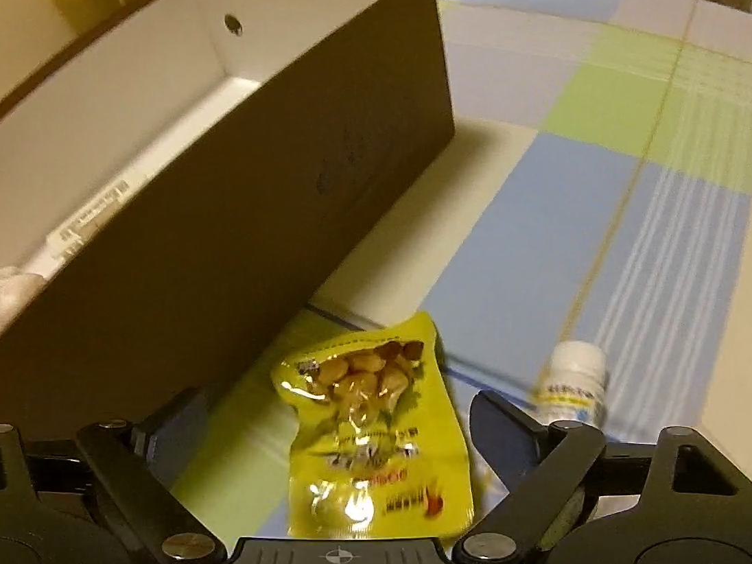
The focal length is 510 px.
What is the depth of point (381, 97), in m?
0.24
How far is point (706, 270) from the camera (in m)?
0.21
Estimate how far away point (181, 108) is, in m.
0.42
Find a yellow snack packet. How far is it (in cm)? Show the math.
Position in the image: (379, 458)
Opposite edges: (293, 441), (458, 422)
Size in the image = √((458 - 293)² + (441 - 422)²) = 166 px
Real size ≈ 6.9 cm
Depth = focal length · real size / size in the image = 510 · 6.9 / 166 = 21.2 cm
